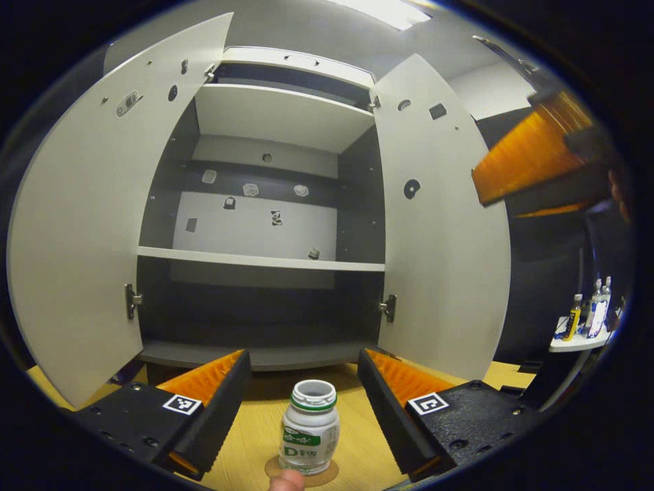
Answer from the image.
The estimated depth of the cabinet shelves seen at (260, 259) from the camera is 13.3 inches.
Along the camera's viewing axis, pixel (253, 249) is 23.8 inches out.
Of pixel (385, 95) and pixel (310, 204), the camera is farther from pixel (310, 204).
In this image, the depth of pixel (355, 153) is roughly 24.2 inches.
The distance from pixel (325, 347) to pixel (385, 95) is 28.5 inches.
